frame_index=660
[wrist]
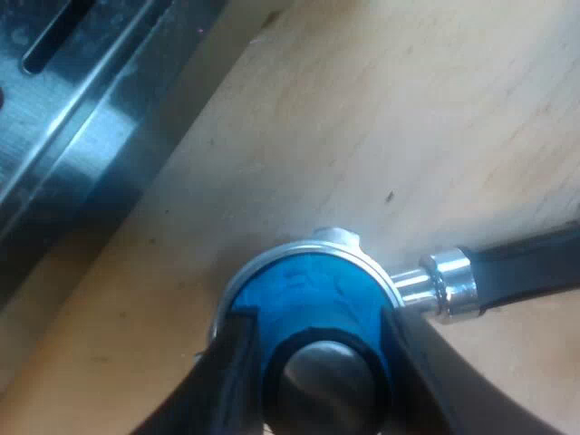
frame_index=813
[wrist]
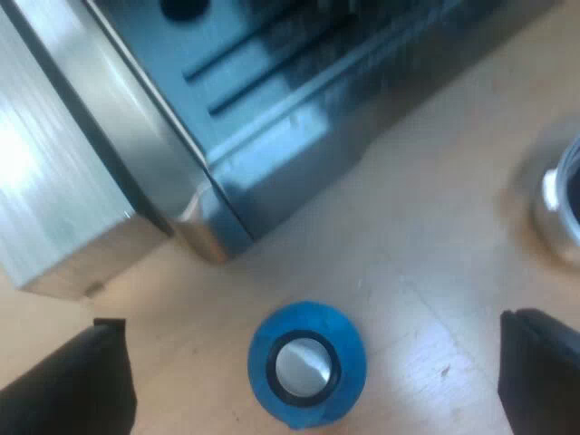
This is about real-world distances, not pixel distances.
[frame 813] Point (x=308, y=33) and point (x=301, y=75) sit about 1.6 cm from each other.
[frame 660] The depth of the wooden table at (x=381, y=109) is 21.1 cm.
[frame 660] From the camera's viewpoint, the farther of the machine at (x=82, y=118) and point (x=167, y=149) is point (x=167, y=149).
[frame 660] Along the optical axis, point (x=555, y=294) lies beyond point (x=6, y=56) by 8.0 cm.
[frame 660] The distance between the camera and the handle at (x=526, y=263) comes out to 19.6 cm.
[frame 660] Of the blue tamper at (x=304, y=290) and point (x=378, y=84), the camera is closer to the blue tamper at (x=304, y=290).
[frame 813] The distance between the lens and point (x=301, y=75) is 20.3 cm.
